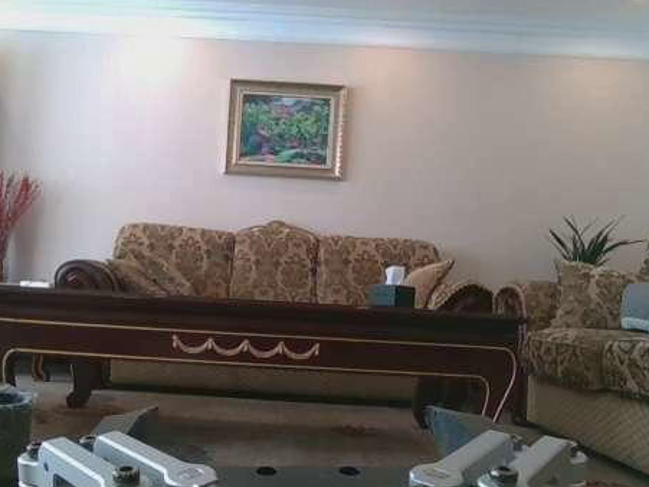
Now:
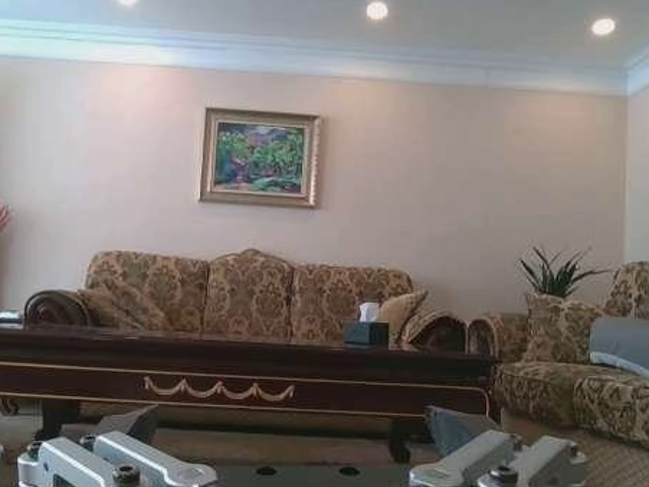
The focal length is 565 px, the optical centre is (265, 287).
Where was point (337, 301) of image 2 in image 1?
[362, 272]
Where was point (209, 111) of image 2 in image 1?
[234, 83]
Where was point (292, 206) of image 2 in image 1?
[318, 178]
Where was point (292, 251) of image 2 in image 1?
[318, 223]
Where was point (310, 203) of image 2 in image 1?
[335, 175]
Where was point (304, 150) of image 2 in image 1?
[329, 121]
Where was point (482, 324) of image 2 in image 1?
[510, 292]
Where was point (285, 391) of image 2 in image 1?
[311, 349]
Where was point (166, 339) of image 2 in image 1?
[192, 301]
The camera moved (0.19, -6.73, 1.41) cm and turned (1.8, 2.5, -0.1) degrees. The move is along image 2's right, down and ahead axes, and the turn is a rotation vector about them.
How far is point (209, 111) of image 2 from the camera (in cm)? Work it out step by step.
Match in image 1: (234, 83)
Lens distortion: small
Corrected for the turn = (234, 83) rotated by (-1.8, -2.5, 0.1) degrees = (210, 102)
Parallax in y = 102 - 111 = -9 px, too small to triangulate
Depth by eye ~ 368.0 cm
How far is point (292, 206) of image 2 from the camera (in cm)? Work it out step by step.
Match in image 1: (318, 178)
Lens distortion: small
Corrected for the turn = (318, 178) rotated by (-1.8, -2.5, 0.1) degrees = (293, 197)
Parallax in y = 197 - 206 = -9 px, too small to triangulate
Depth by eye ~ 367.4 cm
